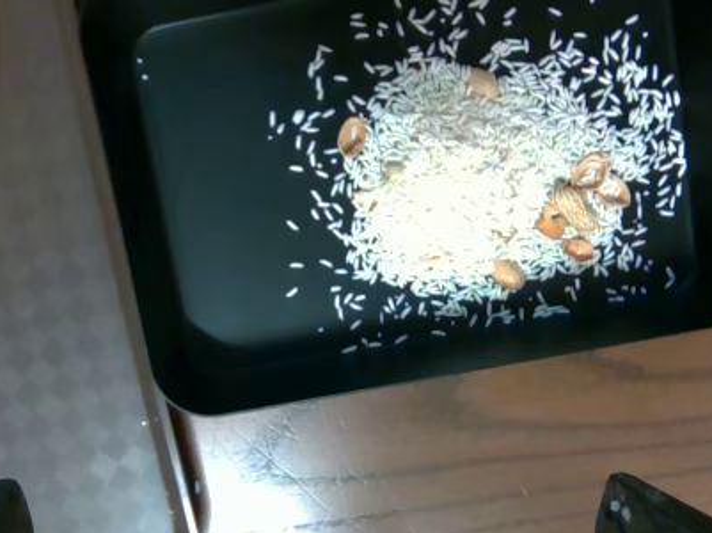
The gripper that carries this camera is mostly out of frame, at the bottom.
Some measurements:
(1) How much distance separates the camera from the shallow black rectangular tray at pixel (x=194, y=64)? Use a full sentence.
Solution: The estimated depth of the shallow black rectangular tray at pixel (x=194, y=64) from the camera is 26.6 cm.
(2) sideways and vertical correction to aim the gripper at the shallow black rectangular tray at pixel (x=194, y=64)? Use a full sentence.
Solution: You point straight at the shallow black rectangular tray at pixel (x=194, y=64) after moving 5.1 cm to the left and 6.7 cm up.
